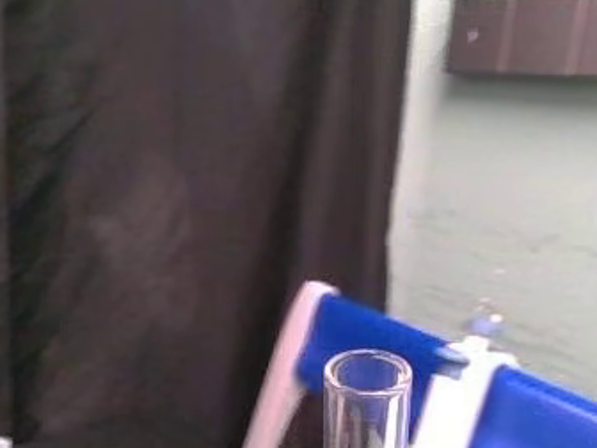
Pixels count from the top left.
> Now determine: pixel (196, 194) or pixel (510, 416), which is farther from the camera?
Probably pixel (196, 194).
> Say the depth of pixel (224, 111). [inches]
Looks like 32.5 inches.
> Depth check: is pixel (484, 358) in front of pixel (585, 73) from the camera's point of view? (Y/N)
Y.
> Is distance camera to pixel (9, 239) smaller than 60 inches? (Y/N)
Y.
